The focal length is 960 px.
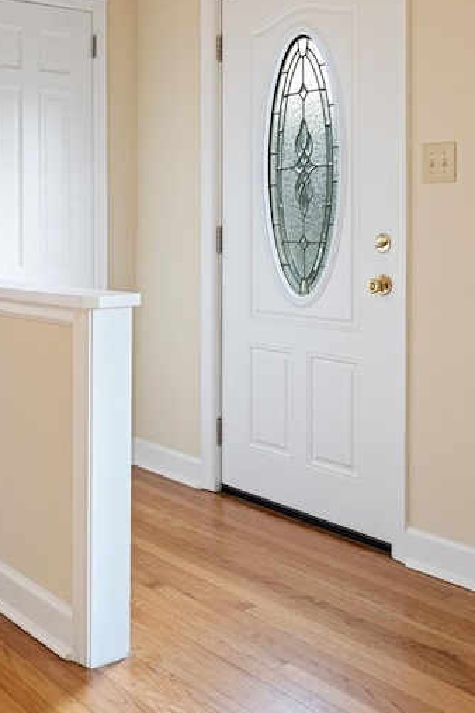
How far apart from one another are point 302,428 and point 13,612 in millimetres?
1320

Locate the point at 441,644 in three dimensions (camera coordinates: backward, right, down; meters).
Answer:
(-2.65, 0.53, 0.75)

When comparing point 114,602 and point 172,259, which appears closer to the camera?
point 114,602

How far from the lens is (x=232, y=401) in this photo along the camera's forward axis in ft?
13.0

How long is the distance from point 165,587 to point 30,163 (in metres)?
1.95

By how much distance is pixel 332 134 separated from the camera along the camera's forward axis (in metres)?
3.39

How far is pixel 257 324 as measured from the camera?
12.4ft

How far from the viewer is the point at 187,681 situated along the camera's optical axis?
7.95 ft

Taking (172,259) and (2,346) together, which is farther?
(172,259)

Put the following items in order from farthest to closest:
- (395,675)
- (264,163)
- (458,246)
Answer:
1. (264,163)
2. (458,246)
3. (395,675)

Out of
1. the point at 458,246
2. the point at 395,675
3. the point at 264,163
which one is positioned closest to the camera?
the point at 395,675

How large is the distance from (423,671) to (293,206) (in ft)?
5.72

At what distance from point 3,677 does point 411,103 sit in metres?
2.07

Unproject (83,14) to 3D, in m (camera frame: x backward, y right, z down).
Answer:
(-4.10, -0.68, -1.51)

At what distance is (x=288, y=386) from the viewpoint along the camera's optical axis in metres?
3.68

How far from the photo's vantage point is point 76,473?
244 centimetres

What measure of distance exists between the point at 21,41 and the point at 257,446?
1.96 metres

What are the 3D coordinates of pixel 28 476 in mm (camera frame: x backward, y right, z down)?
(-2681, -582, 331)

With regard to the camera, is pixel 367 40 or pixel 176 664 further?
pixel 367 40

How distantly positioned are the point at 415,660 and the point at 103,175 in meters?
2.54

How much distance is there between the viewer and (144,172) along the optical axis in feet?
14.2

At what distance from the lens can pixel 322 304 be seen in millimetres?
3499

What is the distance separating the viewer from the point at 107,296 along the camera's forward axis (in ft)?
7.72
